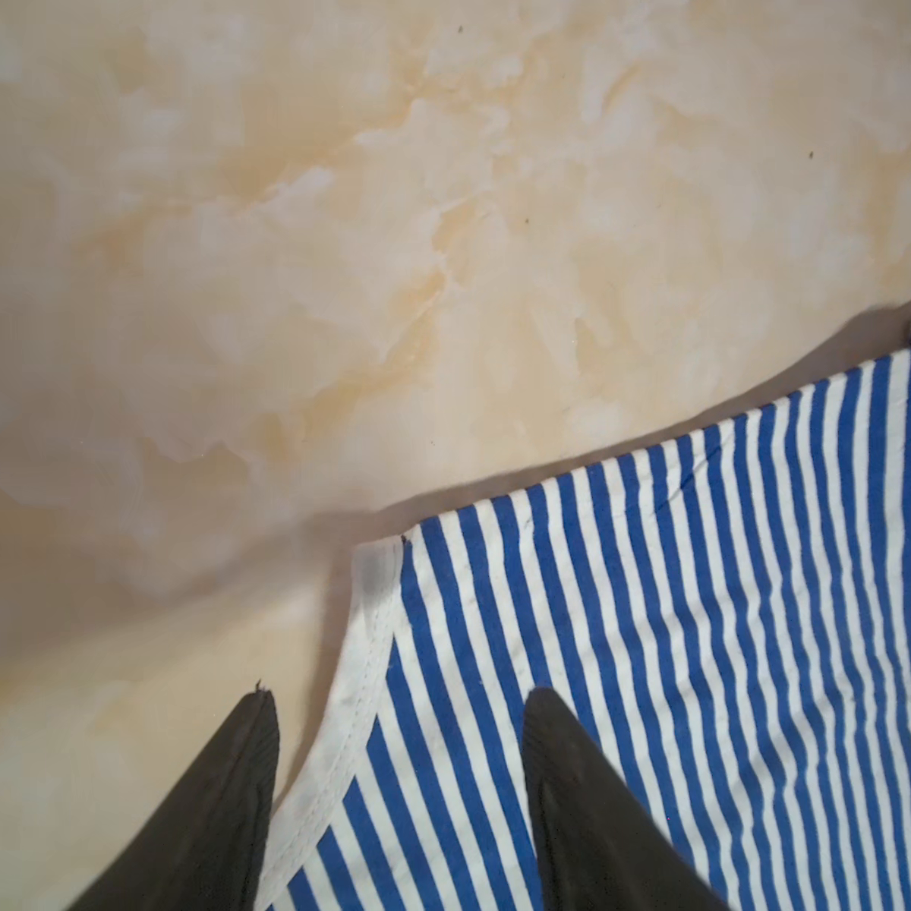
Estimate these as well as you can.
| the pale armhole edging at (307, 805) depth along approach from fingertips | 0.019 metres |
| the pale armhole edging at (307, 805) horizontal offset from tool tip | left by 0.021 metres |
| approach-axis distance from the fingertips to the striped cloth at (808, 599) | 0.066 metres |
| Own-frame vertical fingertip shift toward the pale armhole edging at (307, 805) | down |
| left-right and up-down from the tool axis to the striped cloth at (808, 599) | right by 0.141 metres and down by 0.032 metres |
